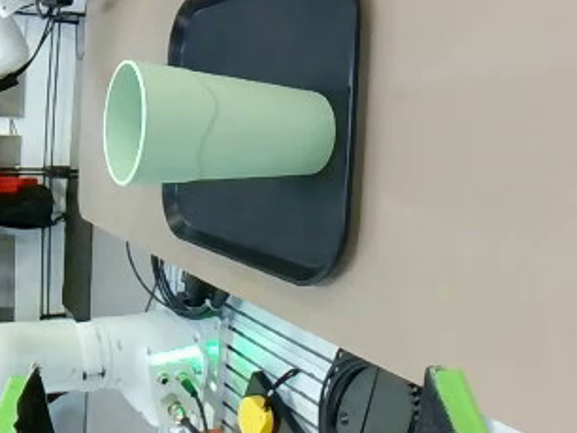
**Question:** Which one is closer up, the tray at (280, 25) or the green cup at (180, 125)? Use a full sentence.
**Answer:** Checking the tray at (280, 25) against the green cup at (180, 125), the one with less depth is the green cup.

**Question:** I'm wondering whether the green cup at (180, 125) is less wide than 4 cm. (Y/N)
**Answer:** N

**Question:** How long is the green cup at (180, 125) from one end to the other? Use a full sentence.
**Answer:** The longest measurement of the green cup at (180, 125) is around 17.2 cm.

